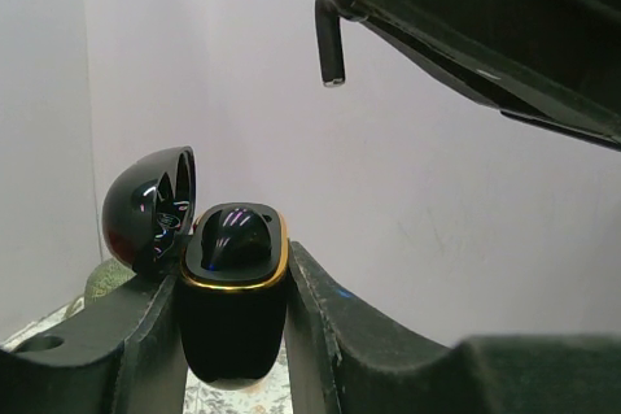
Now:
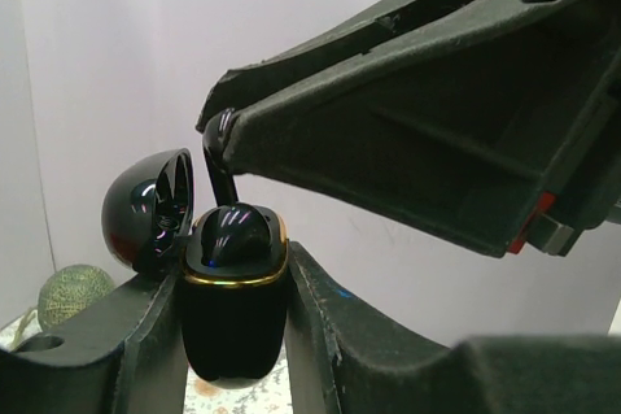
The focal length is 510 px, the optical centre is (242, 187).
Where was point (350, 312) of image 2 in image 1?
on the gripper
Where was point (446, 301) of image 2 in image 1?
[497, 314]
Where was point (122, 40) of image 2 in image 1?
[178, 38]
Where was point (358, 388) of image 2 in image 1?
on the gripper
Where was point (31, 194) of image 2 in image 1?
[83, 185]
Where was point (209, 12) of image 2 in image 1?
[265, 11]
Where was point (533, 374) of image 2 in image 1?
on the gripper
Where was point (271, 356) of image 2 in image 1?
on the gripper
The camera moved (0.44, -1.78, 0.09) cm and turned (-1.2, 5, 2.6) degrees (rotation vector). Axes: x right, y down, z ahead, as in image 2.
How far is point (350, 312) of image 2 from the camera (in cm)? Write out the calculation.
Same point in image 1: it moves with the camera, so can't triangulate
Depth by eye: about 9.1 cm
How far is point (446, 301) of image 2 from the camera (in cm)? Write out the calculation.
Same point in image 1: (497, 314)
Lens distortion: small
Corrected for the turn = (497, 314) rotated by (1.2, -5, -2.6) degrees = (447, 288)
Disparity in y = 288 - 301 = -13 px
Pixels from centre = 288 - 187 = 101 px
Depth = (focal length * move down - pixels from centre * move ahead) / disparity = (510 * (-1.78) - 101 * 0.09) / (-13) = (-907.8 - 9.09) / (-13) = -916.89 / (-13) = 70.5 cm
